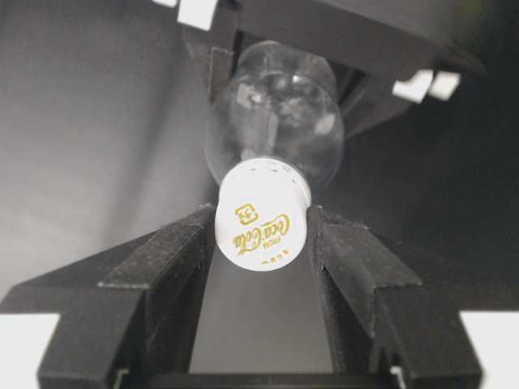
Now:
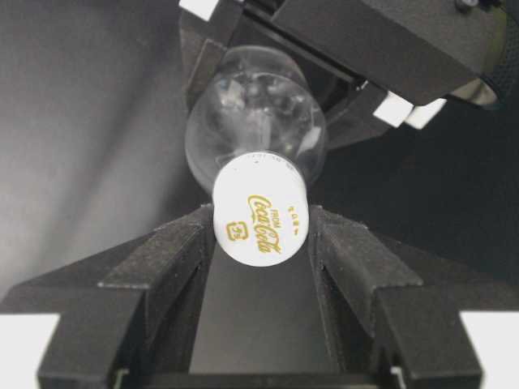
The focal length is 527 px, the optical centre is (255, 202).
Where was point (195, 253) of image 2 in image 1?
on the gripper
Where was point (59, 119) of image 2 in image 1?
[97, 131]
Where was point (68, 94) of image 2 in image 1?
[102, 106]
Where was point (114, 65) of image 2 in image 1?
[140, 72]
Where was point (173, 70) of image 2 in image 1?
[194, 69]
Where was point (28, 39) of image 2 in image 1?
[59, 60]
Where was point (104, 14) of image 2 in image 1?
[123, 26]
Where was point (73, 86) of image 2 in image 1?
[105, 98]
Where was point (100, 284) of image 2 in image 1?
on the gripper
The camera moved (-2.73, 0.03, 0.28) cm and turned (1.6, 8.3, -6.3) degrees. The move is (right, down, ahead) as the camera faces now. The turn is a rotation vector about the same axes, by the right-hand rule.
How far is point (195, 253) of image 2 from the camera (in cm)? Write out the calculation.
In image 1: it moves with the camera, so can't triangulate
Estimated depth ≈ 13.4 cm
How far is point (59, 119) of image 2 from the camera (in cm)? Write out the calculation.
In image 1: (97, 131)
Lens distortion: small
Without the rotation = (97, 131) rotated by (-1.6, -8.3, 6.3) degrees = (19, 120)
Parallax in x = 19 − 59 = -40 px
Pixels from centre = 19 − 255 = -236 px
Depth = (focal length × move right − pixels from centre × move ahead) ÷ parallax = (527 × (-2.73) − (-236) × 0.28) ÷ (-40) = (-1438.71 − (-66.08)) ÷ (-40) = -1372.63 ÷ (-40) = 34.3 cm
